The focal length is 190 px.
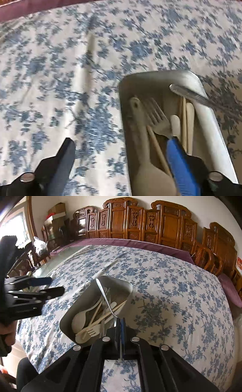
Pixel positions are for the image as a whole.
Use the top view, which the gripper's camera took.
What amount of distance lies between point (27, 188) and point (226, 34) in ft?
1.733

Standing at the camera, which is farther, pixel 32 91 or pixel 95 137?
pixel 32 91

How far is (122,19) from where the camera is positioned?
1.530 feet

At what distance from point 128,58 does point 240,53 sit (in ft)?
0.922

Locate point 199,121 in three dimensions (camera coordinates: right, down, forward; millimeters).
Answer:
(122, 36, 267)

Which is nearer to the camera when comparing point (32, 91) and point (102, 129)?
point (102, 129)

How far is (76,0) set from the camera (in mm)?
827

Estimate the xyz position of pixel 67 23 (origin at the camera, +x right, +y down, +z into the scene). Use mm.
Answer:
(-149, -209, 475)

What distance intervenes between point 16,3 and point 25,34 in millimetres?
720

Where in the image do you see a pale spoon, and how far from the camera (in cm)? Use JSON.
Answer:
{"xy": [149, 178], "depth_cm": 20.0}

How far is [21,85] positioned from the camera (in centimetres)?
33.9

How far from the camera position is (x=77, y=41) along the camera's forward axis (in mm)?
416

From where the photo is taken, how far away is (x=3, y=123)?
0.285 m

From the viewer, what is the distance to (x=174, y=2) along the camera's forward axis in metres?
0.534

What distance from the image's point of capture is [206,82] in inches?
12.82

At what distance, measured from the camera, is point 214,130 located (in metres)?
0.219

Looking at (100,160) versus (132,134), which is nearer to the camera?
(100,160)

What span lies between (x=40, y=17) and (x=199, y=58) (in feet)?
1.564

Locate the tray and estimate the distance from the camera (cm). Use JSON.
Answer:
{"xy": [216, 131], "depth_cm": 21.2}

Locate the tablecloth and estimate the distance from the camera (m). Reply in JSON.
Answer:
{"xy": [31, 85], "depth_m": 0.338}
